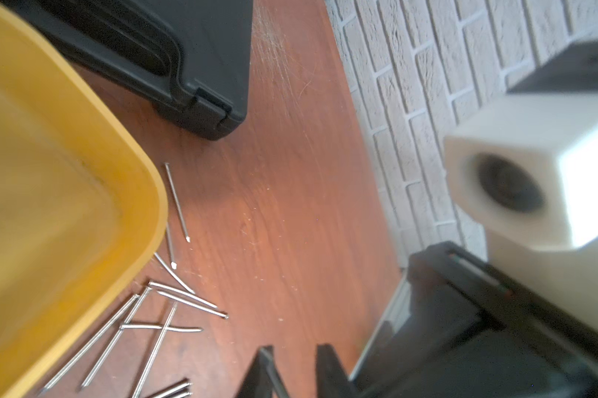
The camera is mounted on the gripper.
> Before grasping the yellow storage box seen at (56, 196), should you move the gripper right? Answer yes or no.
No.
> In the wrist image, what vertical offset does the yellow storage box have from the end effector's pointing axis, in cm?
1.8 cm up.
